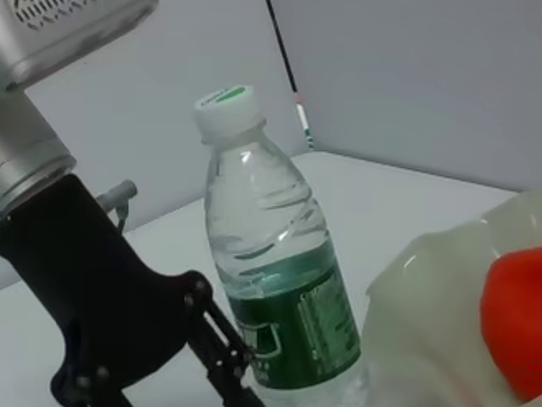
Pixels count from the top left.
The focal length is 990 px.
The distance from the camera to pixel x=200, y=188 comes out to 0.969m.
From where the picture was taken, pixel x=285, y=91 is about 0.988m away.
From the camera's viewpoint, the closer of pixel x=465, y=213 and pixel x=498, y=399 is pixel x=498, y=399.
Pixel x=43, y=180 has a depth from the camera of 0.415m.
Pixel x=43, y=180 and pixel x=498, y=399 sit about 0.242m from each other.
